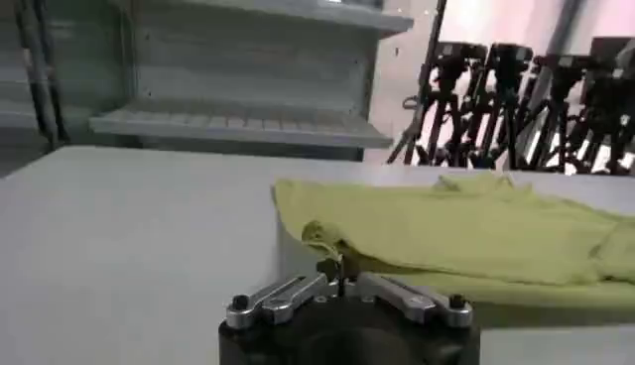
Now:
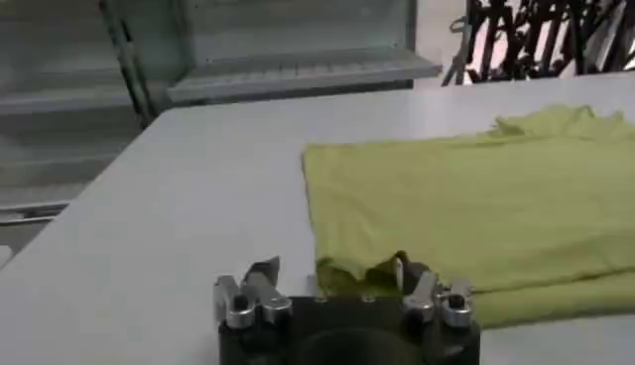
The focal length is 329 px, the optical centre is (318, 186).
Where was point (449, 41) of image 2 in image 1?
[401, 116]
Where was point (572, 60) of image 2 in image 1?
[506, 150]
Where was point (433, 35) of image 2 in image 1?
[386, 108]
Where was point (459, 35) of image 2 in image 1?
[411, 112]
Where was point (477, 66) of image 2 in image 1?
[425, 144]
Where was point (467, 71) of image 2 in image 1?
[416, 147]
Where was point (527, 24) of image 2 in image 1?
[470, 112]
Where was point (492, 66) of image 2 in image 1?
[439, 146]
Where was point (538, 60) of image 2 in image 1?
[478, 145]
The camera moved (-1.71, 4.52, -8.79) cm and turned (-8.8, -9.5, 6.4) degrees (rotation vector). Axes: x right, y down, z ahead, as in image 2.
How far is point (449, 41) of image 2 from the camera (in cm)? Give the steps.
In image 1: (401, 116)
Lens distortion: small
With the camera's turn undone = (401, 116) rotated by (8.8, 9.5, -6.4) degrees = (456, 42)
Parallax in x = 456 - 449 = 7 px, too small to triangulate
Depth by eye ~ 139.5 cm
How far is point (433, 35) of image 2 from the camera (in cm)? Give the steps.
In image 1: (386, 108)
Lens distortion: small
With the camera's turn undone = (386, 108) rotated by (8.8, 9.5, -6.4) degrees = (438, 35)
Parallax in x = 438 - 433 = 5 px, too small to triangulate
Depth by eye ~ 138.1 cm
